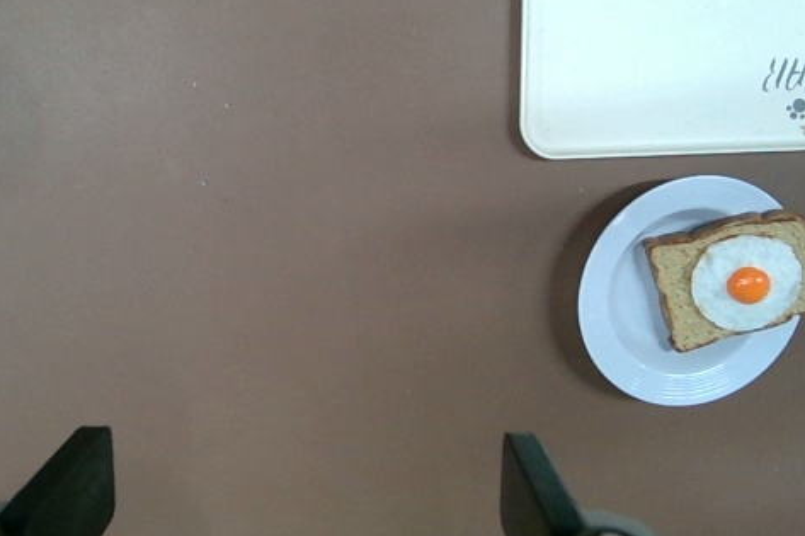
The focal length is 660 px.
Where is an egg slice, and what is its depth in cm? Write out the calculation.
Pixel: (739, 279)
Endpoints: (691, 283), (800, 283)
Span in pixels = 800 - 691 = 109 px
Actual span ≈ 10.0 cm
Distance from the camera = focal length * actual span / span in pixels = 660 * 10.0 / 109 = 60.6 cm
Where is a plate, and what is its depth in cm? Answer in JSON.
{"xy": [615, 317], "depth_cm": 61.4}
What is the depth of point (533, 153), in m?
0.598
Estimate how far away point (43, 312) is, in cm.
59.0
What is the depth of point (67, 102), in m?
0.558
